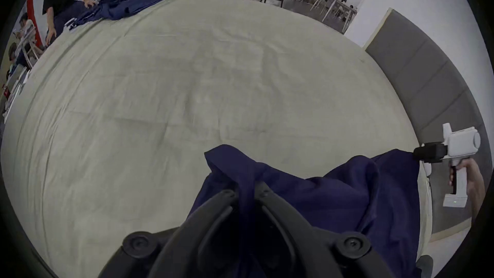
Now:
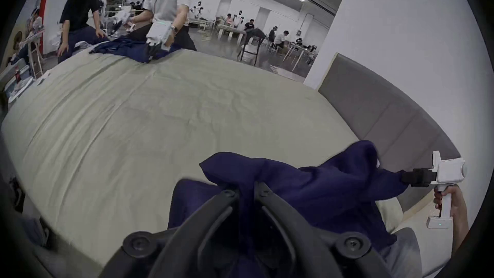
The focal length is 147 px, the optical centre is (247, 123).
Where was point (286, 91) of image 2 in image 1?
[335, 46]
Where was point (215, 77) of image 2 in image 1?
[230, 21]
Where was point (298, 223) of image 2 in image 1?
on the gripper
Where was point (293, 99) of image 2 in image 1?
[348, 60]
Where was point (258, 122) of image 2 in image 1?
[314, 112]
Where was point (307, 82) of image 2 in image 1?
[350, 37]
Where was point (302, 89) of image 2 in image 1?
[351, 46]
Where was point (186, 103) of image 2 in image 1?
[165, 79]
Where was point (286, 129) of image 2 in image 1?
[354, 123]
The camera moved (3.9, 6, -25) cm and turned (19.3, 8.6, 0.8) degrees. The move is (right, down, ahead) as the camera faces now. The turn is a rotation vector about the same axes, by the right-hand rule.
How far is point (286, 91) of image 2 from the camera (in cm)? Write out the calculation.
In image 1: (335, 46)
Lens distortion: too large to triangulate
Depth by eye ≈ 83.8 cm
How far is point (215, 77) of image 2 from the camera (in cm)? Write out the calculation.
In image 1: (230, 21)
Lens distortion: too large to triangulate
Depth by eye ≈ 65.6 cm
